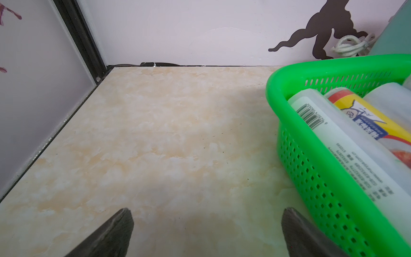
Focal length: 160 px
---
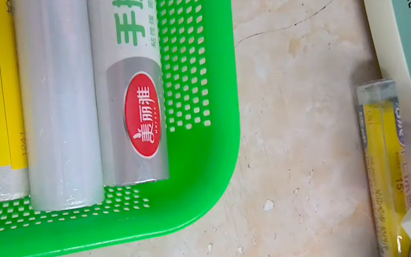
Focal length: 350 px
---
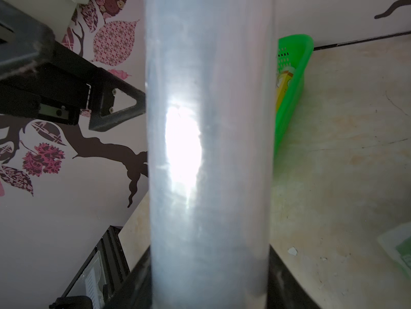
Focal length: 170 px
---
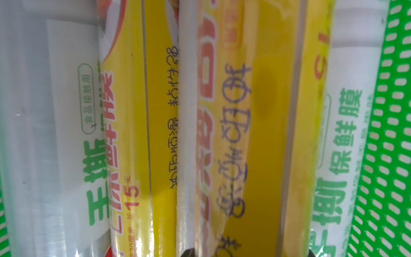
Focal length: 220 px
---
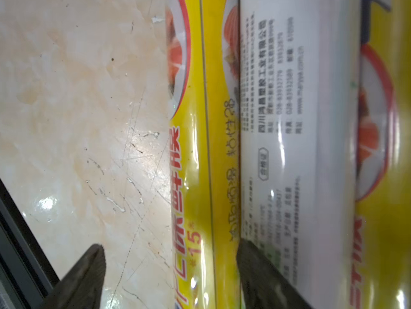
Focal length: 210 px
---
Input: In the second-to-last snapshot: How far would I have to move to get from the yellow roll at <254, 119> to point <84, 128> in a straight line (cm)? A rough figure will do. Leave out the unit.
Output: 9
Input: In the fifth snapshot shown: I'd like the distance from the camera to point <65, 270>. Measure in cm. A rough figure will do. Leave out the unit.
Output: 18
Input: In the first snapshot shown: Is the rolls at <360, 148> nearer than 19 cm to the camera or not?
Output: yes
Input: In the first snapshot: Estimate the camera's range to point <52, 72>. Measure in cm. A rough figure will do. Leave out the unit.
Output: 32
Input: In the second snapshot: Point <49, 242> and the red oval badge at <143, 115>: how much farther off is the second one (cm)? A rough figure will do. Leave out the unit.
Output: 4
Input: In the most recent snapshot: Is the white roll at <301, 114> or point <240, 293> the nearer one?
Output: white roll at <301, 114>
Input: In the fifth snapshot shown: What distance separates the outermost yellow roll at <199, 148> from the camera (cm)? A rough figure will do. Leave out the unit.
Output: 11
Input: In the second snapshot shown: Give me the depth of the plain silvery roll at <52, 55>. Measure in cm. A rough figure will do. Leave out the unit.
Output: 22
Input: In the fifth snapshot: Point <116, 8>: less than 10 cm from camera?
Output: no
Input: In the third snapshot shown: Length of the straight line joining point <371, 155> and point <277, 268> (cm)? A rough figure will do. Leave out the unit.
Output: 30
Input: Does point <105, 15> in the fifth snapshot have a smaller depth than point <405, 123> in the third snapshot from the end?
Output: yes
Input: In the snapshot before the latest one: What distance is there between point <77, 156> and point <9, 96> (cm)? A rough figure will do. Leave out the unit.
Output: 3
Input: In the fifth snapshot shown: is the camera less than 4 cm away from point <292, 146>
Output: no
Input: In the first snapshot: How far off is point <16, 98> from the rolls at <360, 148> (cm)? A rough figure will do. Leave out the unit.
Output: 45
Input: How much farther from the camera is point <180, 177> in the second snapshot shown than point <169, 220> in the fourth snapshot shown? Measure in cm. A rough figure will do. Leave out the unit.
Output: 15
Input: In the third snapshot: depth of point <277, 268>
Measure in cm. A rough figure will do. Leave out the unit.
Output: 7
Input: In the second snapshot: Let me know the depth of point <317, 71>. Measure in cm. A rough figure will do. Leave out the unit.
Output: 43
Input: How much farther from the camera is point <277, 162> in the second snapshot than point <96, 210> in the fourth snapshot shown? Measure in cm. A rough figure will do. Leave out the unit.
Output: 26
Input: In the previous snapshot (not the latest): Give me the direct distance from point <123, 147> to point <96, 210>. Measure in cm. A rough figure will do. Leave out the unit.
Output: 4
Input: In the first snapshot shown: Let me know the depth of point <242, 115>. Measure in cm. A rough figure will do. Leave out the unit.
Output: 27
